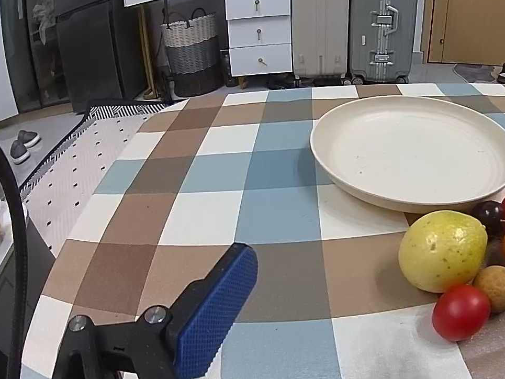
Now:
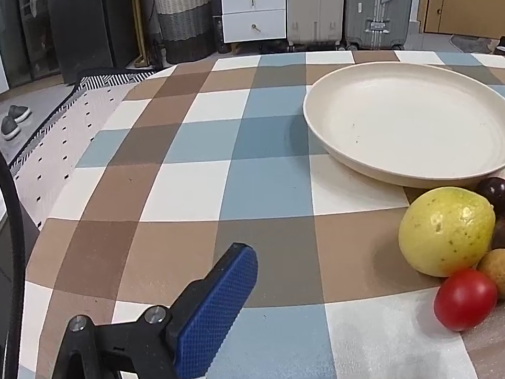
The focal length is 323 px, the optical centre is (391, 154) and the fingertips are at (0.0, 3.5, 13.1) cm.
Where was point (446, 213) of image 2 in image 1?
[440, 234]
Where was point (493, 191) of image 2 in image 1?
[487, 213]
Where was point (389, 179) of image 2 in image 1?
[391, 206]
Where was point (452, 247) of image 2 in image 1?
[446, 264]
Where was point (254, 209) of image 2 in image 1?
[266, 234]
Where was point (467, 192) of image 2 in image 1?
[459, 214]
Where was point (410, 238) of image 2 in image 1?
[408, 258]
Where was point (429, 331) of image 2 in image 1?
[428, 342]
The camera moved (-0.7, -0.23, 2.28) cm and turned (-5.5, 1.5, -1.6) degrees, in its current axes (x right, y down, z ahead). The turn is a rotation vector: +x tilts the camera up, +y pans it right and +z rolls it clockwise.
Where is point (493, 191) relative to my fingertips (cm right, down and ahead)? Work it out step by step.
Same point in image 1: (487, 213)
Lens distortion: too large to triangulate
Estimated depth ≈ 25.4 cm
Right of the camera ≈ 8.3 cm
Down from the camera ≈ 3.0 cm
Offset = (right, down, depth) - fingertips = (8.3, 3.0, 25.4) - (0.0, 3.5, 13.1) = (8.3, -0.5, 12.3) cm
Between the fingers? no
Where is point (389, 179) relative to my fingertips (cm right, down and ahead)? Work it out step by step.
Same point in image 1: (391, 206)
Lens distortion: small
Corrected for the turn = (391, 206) rotated by (5.5, -1.5, 1.6) degrees = (382, 174)
Parallax in x = 382 - 389 = -7 px, too small to triangulate
Estimated depth ≈ 26.0 cm
Right of the camera = (x - centre x) × depth / focal length = (389 - 391) × 26.0 / 323 = -0.2 cm
Down from the camera = (y - centre y) × depth / focal length = (179 - 154) × 26.0 / 323 = 2.0 cm
Offset = (right, down, depth) - fingertips = (-0.2, 2.0, 26.0) - (0.0, 3.5, 13.1) = (-0.2, -1.5, 12.9) cm
Between the fingers? no
